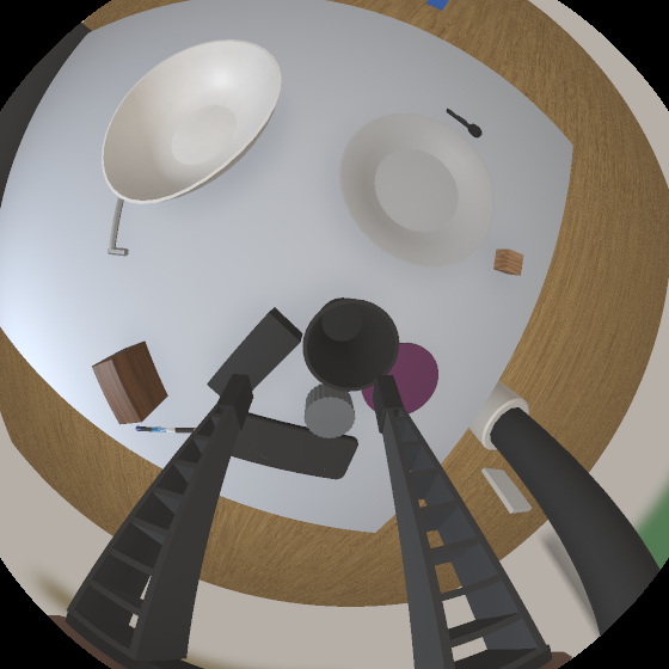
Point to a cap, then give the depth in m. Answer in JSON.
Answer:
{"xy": [329, 411], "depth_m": 0.241}

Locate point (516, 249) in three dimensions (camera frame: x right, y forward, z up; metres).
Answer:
(0.221, 0.235, 0.104)

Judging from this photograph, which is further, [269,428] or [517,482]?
[517,482]

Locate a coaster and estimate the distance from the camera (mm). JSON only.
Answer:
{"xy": [411, 376], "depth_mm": 266}

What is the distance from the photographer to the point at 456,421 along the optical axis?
0.29 metres

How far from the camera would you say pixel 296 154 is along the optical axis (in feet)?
0.66

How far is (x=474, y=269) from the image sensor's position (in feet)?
0.79

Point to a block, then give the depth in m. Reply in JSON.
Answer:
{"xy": [259, 351], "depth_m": 0.223}

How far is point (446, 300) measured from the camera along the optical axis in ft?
0.82

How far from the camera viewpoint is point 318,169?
0.21 meters

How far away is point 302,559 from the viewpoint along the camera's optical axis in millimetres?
1712

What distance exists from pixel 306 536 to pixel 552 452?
2121 millimetres

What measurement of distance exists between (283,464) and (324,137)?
1.239 feet

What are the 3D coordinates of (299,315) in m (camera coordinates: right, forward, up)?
(-0.035, 0.245, 0.018)

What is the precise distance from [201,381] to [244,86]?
1.098 ft

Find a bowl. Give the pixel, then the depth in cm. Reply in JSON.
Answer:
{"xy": [190, 120], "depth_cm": 17.3}

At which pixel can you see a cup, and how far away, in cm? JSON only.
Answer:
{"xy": [350, 344], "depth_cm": 24.0}

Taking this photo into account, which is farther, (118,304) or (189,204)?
(118,304)

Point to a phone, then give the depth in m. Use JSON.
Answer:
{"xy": [293, 448], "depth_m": 0.280}

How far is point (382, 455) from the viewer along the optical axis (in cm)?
30.1

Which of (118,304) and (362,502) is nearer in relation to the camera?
(118,304)

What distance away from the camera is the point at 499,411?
27.2 cm

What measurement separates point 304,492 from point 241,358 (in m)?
0.23
